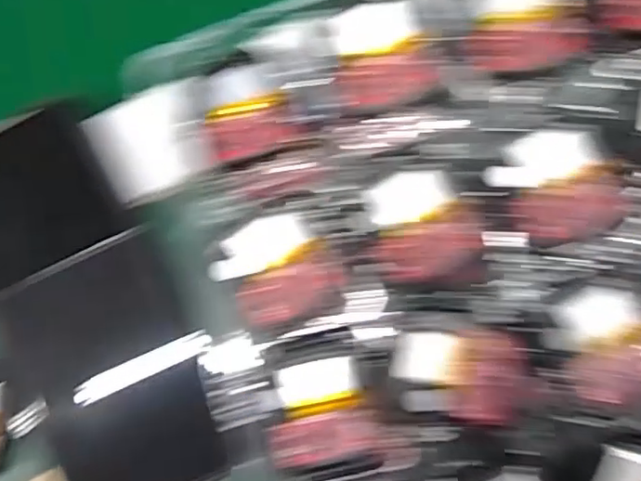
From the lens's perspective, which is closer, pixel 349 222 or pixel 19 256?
pixel 349 222

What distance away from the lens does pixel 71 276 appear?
9.66 inches

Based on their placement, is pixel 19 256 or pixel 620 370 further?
pixel 19 256

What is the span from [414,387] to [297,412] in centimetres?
4.2

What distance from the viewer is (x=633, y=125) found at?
0.655 feet

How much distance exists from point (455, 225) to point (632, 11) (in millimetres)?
91

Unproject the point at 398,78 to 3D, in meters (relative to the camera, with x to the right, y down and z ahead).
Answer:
(0.028, -0.057, 0.213)

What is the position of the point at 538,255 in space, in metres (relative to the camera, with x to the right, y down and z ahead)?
(0.073, 0.005, 0.202)

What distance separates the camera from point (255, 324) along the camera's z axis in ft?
0.69

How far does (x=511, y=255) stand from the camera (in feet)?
0.67

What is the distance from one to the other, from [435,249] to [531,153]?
46 millimetres

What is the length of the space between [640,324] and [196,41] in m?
0.18

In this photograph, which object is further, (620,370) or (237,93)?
(237,93)

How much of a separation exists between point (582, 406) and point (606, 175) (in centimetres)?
7.7

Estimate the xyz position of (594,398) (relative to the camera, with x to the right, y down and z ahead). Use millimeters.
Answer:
(90, 52, 197)

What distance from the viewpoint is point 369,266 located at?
20.9cm

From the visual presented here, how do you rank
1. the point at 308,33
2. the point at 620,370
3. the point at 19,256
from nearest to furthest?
1. the point at 620,370
2. the point at 308,33
3. the point at 19,256

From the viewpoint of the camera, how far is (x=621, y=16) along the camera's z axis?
7.91 inches

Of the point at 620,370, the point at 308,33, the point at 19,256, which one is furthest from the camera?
the point at 19,256

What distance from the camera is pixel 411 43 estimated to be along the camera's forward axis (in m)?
0.21

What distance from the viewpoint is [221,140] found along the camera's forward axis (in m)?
0.21

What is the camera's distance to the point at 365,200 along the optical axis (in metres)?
0.21
